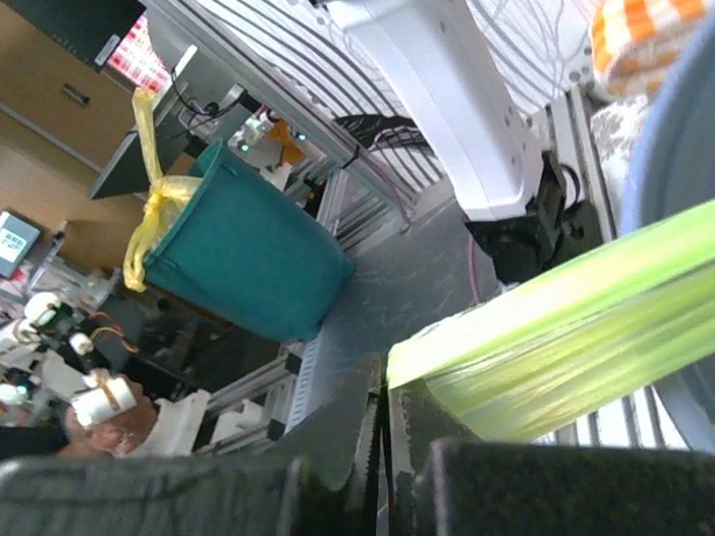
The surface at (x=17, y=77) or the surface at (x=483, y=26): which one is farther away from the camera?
The surface at (x=17, y=77) lies farther out.
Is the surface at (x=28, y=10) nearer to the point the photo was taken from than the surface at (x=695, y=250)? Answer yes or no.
no
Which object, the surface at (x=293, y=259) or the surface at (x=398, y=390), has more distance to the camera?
It's the surface at (x=293, y=259).
